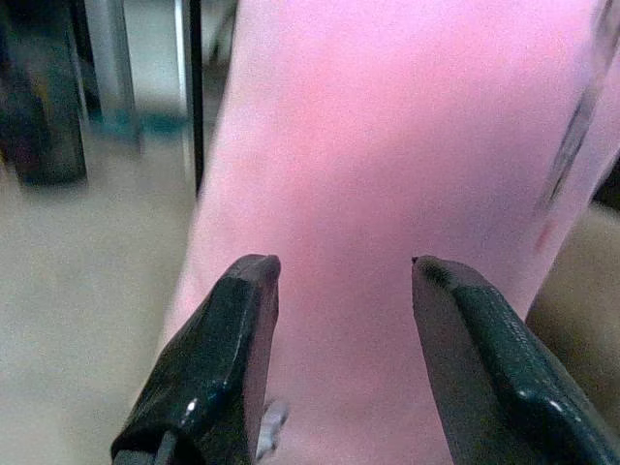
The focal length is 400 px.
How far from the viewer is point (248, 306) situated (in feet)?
0.23

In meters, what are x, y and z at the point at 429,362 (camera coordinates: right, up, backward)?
(0.025, -0.028, -0.088)

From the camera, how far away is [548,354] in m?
0.06

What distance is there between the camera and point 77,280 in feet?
2.98

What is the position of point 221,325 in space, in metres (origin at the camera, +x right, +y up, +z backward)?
(-0.015, -0.015, -0.066)

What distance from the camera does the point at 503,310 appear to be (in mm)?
69

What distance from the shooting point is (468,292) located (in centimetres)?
7.4

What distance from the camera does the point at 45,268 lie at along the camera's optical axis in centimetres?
93.1

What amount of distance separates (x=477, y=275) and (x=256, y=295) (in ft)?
0.15

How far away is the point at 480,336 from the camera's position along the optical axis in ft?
0.21

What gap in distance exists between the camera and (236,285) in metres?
0.07

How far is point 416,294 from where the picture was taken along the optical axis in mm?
104

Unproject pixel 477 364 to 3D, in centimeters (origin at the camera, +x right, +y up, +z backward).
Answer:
(2.6, -2.1, -6.4)
